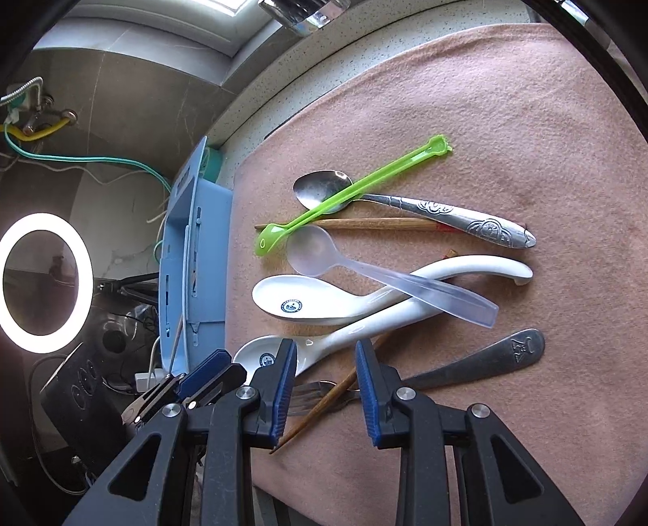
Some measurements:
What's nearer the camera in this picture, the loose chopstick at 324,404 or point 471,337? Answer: Point 471,337
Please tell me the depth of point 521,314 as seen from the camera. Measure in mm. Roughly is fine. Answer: About 88mm
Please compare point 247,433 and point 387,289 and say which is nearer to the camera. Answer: Point 247,433
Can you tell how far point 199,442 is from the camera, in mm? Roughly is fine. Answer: About 63mm
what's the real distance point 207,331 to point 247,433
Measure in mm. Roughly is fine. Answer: About 218mm
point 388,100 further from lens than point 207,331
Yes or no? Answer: No
